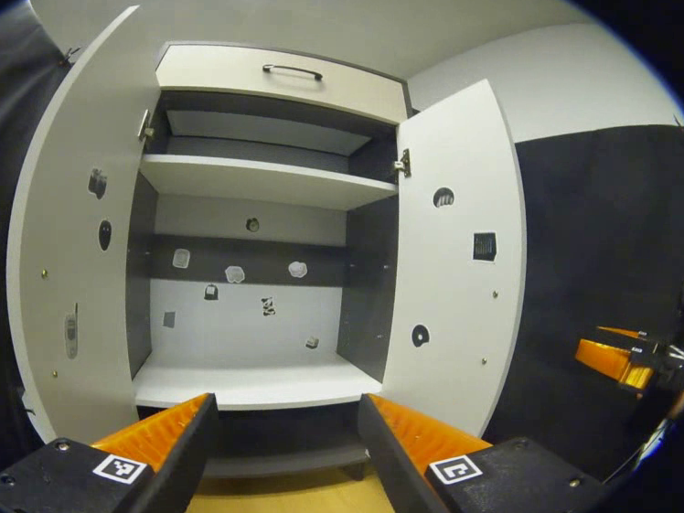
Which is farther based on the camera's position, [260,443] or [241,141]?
[241,141]

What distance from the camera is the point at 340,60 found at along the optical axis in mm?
487

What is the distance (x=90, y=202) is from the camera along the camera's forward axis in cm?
20.5

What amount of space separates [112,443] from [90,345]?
228 mm

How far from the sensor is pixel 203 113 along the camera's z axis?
0.478 metres

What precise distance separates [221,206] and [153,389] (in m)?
0.483

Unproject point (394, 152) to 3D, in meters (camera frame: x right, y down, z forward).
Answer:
(0.114, -0.239, 0.558)

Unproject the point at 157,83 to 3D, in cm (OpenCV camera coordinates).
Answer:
(-27.9, -33.2, 32.7)

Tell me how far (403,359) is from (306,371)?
243mm

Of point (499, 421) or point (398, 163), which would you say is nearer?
point (398, 163)

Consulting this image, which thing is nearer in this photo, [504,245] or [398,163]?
[504,245]

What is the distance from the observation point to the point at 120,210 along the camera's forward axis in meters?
0.293

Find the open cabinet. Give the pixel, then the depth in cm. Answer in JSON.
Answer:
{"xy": [264, 175], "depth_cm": 47.8}

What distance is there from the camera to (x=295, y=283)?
0.725m

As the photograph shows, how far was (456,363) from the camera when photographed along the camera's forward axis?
35.9 cm

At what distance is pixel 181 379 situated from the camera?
0.456 m

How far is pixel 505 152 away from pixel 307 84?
367 mm

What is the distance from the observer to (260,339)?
0.678m
